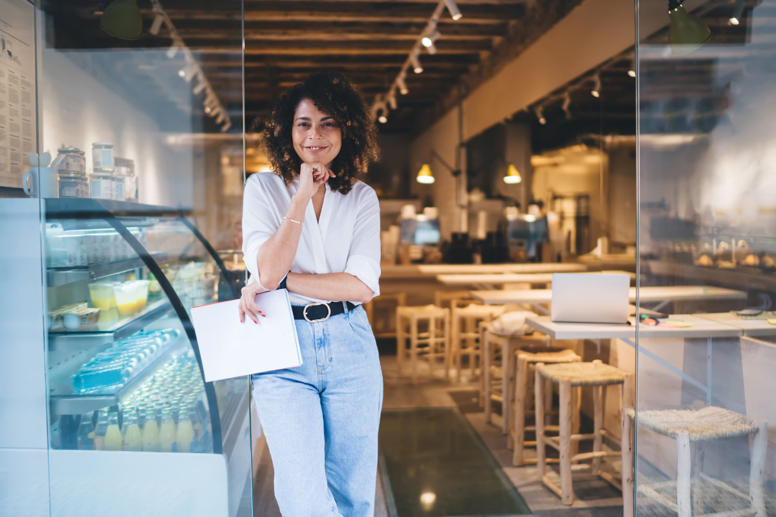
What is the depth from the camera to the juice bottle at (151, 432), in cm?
200.4
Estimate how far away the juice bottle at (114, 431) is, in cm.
195.7
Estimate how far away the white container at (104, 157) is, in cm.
197.3
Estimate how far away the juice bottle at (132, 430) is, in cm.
197.8
